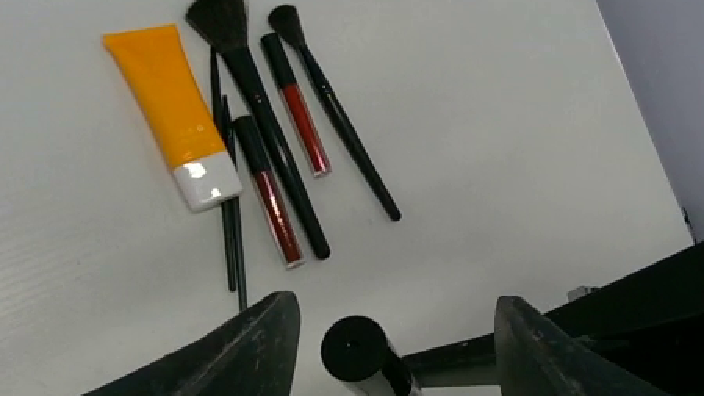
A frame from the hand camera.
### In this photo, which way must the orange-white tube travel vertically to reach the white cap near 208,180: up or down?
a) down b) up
a)

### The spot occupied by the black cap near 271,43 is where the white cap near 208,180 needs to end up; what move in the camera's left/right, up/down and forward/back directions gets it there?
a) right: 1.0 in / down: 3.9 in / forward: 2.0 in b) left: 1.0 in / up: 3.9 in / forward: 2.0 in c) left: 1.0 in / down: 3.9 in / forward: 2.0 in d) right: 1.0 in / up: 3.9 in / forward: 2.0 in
d)

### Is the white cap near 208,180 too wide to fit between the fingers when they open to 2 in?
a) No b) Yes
a)

